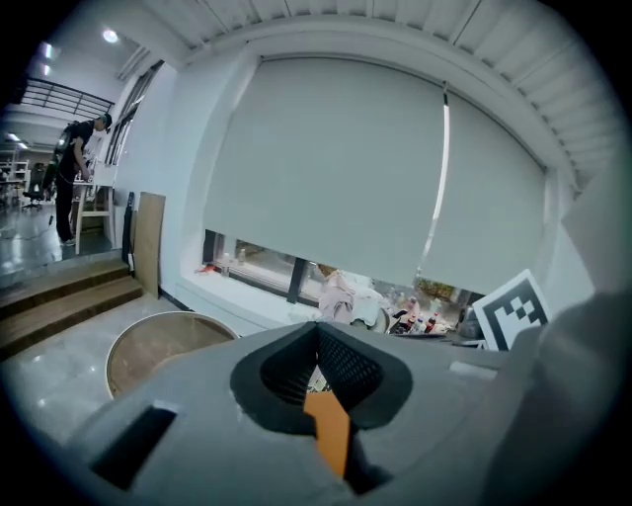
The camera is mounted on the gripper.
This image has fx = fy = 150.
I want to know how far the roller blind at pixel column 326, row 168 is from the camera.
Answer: It's roughly 903mm from the lens.
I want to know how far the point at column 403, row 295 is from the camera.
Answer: It's roughly 1203mm from the lens.
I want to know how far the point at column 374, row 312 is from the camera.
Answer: It's roughly 794mm from the lens.
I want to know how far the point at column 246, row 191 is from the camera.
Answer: It's roughly 1004mm from the lens.
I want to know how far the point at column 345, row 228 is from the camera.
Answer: It's roughly 942mm from the lens.
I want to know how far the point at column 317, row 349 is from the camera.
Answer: It's roughly 101mm from the lens.
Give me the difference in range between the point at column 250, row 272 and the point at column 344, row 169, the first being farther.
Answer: About 422mm further away.
